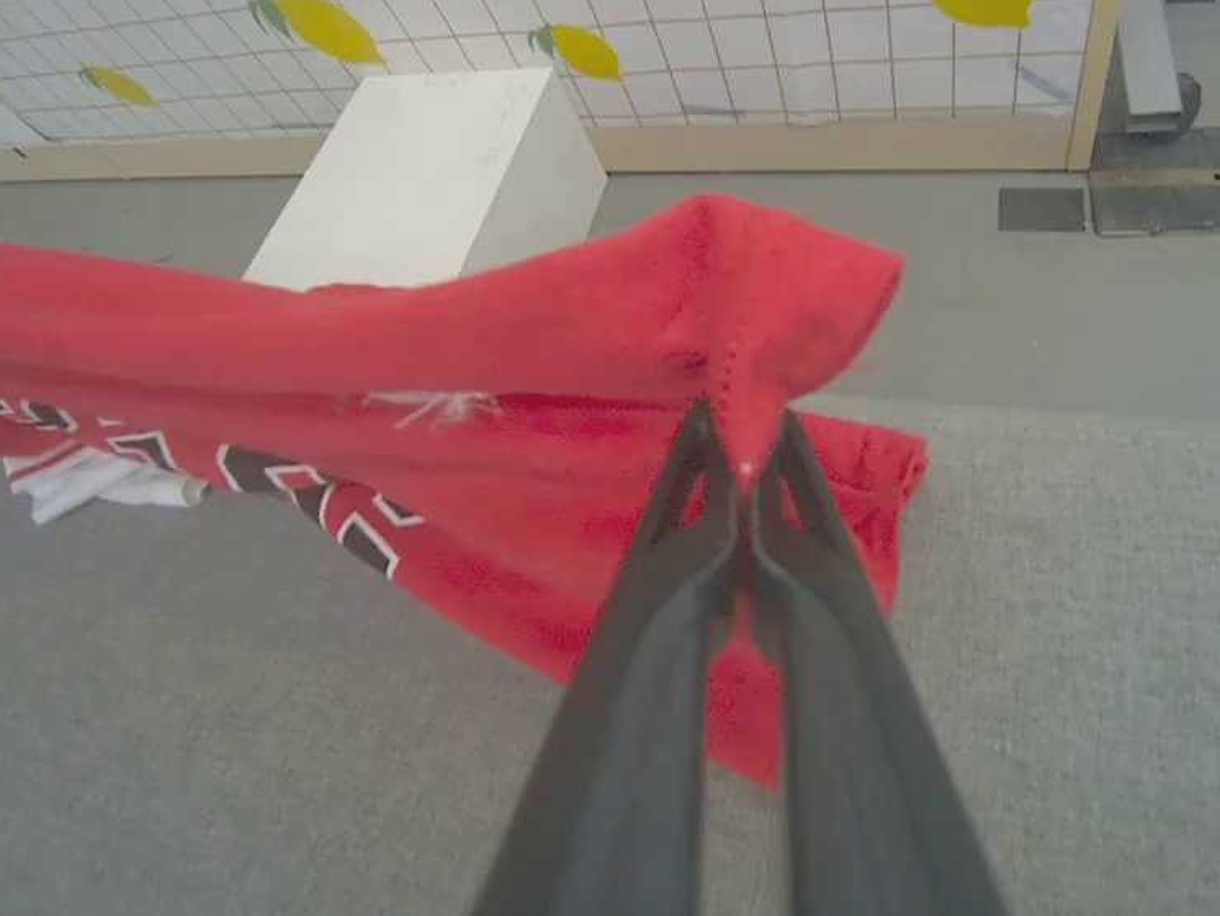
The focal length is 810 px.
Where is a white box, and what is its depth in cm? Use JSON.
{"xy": [452, 184], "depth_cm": 70.5}
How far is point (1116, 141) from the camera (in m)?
0.723
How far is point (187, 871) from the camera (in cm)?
21.4
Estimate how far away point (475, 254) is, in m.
0.665
